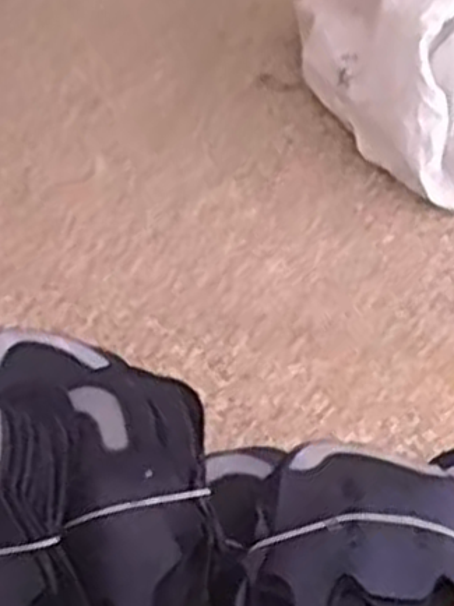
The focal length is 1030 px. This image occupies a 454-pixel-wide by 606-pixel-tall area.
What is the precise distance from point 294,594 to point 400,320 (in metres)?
0.499

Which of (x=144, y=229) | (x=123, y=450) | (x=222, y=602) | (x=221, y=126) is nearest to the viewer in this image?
(x=222, y=602)

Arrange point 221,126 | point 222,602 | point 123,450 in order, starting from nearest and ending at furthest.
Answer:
point 222,602 → point 123,450 → point 221,126

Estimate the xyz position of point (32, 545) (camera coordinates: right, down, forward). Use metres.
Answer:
(-0.154, 0.192, 0.816)

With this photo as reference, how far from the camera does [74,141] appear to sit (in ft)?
4.646

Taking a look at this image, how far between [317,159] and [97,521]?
28.46 inches

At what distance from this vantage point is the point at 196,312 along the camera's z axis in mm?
1210

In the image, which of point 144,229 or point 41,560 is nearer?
point 41,560

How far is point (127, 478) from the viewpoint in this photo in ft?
2.790

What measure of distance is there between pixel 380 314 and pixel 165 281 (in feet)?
0.843

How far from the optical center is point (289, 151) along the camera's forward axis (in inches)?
56.08

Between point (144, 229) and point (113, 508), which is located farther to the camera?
point (144, 229)

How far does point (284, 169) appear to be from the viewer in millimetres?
1394

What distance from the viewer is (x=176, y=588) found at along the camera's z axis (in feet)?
2.599

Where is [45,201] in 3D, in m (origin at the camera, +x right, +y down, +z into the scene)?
(-0.224, -0.123, 1.341)

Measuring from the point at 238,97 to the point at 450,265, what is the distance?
436 millimetres

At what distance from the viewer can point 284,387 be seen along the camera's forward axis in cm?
113.0

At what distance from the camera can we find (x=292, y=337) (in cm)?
118.3

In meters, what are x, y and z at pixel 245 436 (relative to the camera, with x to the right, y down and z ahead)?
(0.019, 0.141, 1.087)

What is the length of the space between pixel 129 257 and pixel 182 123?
27.3cm

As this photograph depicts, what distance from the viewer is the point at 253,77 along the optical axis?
1.558 meters

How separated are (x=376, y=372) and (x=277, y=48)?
66.6cm

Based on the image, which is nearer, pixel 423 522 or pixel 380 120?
pixel 423 522
